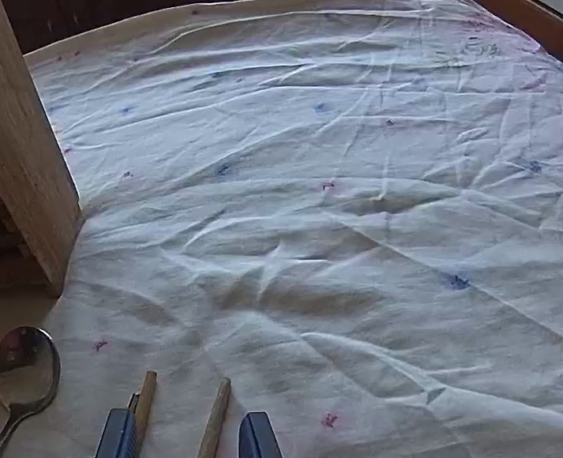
- Estimate depth: the point at column 65, row 457.
A. 67.0 centimeters
B. 31.2 centimeters
C. 14.5 centimeters
- C
- What's the camera's distance to the point at column 369, row 20?
A. 40.3 centimeters
B. 26.2 centimeters
- A
- Give me the range from the camera to the point at column 233, row 425.
A. 4.7 centimeters
B. 27.8 centimeters
C. 15.4 centimeters
D. 8.5 centimeters
- C
- Is the camera closer to the point at column 417, row 369 than to the point at column 346, row 141?
A. Yes
B. No
- A
- Using depth, how far is the point at column 346, row 141 from the point at column 65, row 457?
A. 35.8 centimeters
B. 101.7 centimeters
C. 21.2 centimeters
D. 60.3 centimeters
- C
- What's the distance from my viewpoint to the point at column 368, row 409?
A. 7.6 centimeters
B. 15.4 centimeters
- B
- Judge whether the point at column 297, row 456 lies more than 30 centimeters away from the camera.
A. No
B. Yes
- A
